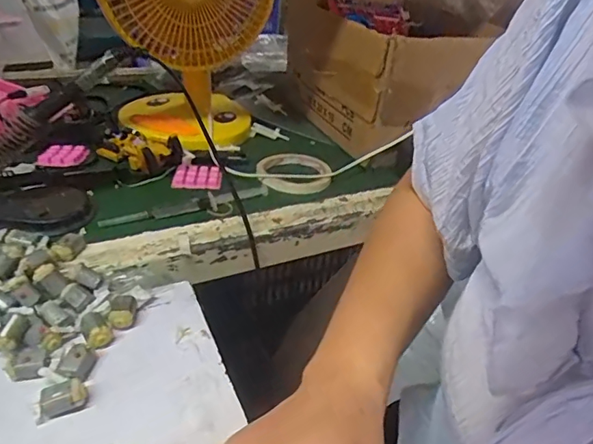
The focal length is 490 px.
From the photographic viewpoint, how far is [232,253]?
1.706ft

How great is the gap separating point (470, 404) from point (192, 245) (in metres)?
0.323

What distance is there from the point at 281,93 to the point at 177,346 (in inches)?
21.74

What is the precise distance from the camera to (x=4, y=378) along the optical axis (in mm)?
374

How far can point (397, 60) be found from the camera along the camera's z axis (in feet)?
2.013

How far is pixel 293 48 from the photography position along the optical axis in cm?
83.1

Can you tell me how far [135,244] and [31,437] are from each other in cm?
20.1

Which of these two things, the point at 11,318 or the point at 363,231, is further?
the point at 363,231

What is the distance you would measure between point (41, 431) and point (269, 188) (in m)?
0.364

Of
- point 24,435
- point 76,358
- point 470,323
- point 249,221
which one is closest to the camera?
point 470,323

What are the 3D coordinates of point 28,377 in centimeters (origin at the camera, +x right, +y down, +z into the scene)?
(-19.8, 11.5, 37.2)

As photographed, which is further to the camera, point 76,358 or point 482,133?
point 76,358

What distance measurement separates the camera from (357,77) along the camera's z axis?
29.33 inches

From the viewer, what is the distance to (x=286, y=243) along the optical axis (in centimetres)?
54.7

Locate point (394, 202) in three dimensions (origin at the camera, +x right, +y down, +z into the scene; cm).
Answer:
(8.2, -1.6, 40.7)

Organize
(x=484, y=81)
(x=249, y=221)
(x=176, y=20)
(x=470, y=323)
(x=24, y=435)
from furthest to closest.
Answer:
(x=176, y=20), (x=249, y=221), (x=24, y=435), (x=484, y=81), (x=470, y=323)

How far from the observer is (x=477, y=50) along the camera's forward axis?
0.664 meters

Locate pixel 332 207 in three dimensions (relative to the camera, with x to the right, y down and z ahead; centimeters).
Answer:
(4.3, -1.7, 58.2)

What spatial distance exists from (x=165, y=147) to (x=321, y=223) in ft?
0.762

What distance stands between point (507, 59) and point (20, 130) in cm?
44.1

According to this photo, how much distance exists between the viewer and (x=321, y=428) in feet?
0.790

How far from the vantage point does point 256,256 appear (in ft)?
1.759

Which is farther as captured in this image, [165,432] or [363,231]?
[363,231]
